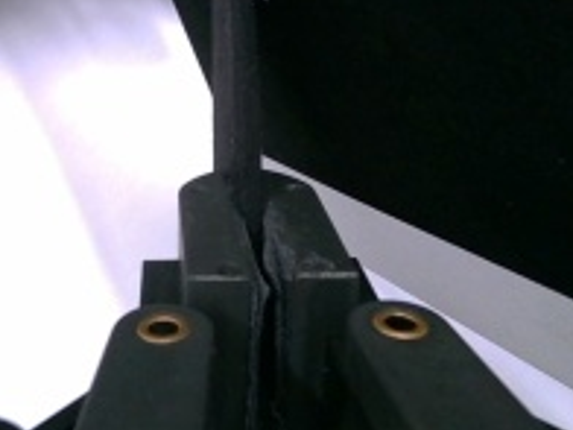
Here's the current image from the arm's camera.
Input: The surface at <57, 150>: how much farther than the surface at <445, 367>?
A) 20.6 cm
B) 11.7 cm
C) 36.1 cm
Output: A)
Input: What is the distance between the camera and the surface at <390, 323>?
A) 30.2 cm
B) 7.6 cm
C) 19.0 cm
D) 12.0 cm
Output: B)
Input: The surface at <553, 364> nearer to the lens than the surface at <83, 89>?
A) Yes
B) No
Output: A)
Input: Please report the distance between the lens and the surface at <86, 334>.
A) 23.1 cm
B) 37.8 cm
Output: A)
